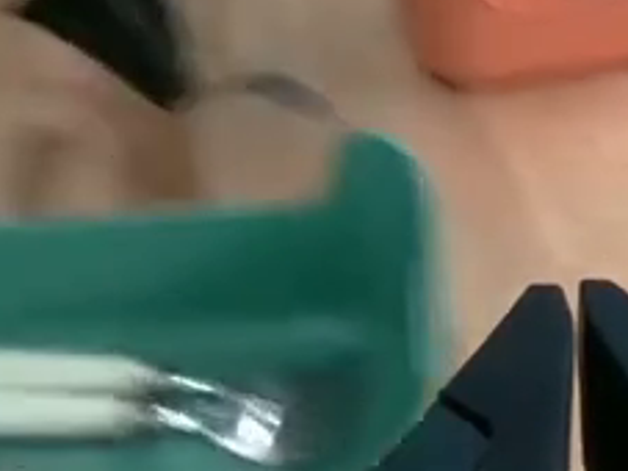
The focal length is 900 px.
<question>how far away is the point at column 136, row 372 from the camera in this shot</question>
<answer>0.33 m</answer>
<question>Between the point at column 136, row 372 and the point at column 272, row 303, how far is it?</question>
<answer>0.05 m</answer>
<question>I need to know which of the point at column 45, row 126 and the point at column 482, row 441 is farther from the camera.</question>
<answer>the point at column 45, row 126</answer>
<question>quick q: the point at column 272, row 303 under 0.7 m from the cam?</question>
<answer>yes</answer>
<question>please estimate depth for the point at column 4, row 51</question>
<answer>0.54 m</answer>
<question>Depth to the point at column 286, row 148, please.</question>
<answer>0.43 m</answer>
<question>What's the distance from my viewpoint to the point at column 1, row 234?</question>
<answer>0.33 m</answer>
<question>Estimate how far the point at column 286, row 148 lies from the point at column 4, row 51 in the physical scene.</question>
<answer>0.20 m</answer>
